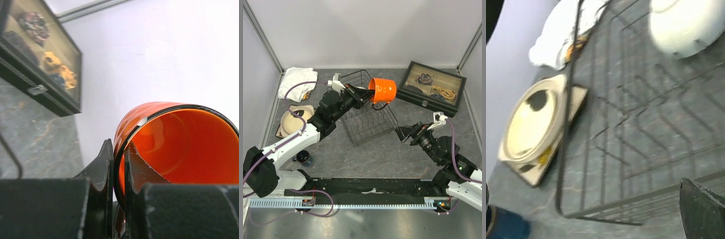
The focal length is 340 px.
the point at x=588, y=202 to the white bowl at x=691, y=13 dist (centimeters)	29.7
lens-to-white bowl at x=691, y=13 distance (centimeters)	43.7
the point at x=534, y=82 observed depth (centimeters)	86.5
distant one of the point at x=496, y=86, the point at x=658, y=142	point at x=496, y=86
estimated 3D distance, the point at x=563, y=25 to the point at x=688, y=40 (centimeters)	41.2
